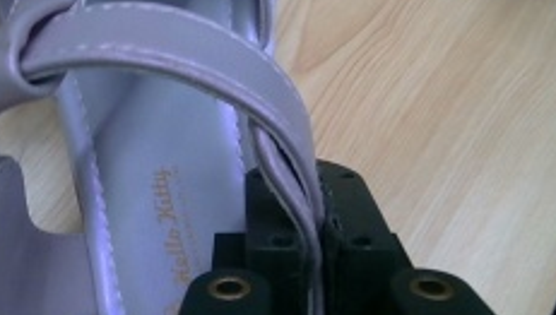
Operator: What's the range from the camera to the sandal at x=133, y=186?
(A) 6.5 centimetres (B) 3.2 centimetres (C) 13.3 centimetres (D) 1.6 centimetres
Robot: C
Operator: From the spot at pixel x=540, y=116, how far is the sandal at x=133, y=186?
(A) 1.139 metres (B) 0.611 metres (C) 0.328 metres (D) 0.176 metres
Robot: D
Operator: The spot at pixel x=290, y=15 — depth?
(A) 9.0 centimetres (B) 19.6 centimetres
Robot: B
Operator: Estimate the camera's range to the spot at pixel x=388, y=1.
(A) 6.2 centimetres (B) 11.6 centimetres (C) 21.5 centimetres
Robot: C
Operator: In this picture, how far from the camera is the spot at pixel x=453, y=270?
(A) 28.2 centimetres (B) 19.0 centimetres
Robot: B
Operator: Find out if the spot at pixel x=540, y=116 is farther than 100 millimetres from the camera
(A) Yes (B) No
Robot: A
